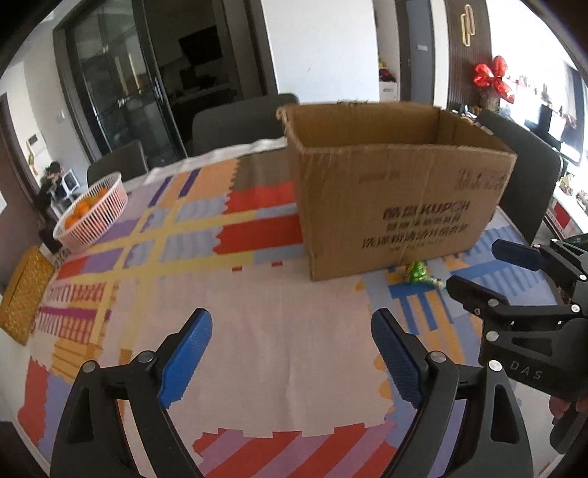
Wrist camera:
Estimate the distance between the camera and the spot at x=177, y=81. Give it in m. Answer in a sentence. The depth is 2.400 metres.
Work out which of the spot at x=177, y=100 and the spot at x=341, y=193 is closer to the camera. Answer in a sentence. I'd say the spot at x=341, y=193.
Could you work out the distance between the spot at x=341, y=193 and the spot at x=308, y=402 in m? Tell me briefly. Close to 0.173 metres.
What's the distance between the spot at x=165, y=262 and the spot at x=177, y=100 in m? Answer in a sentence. It's about 3.466 metres.
